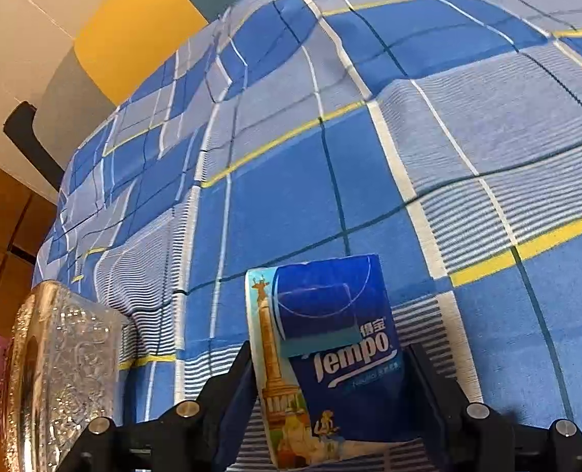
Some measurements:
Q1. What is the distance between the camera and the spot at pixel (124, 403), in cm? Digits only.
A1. 20.8

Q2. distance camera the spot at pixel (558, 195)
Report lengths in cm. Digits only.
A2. 11.1

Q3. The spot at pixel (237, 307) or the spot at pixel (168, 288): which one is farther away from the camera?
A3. spot at pixel (168, 288)

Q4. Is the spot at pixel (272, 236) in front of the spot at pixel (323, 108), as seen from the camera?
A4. Yes.

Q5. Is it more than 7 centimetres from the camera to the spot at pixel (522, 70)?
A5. Yes.

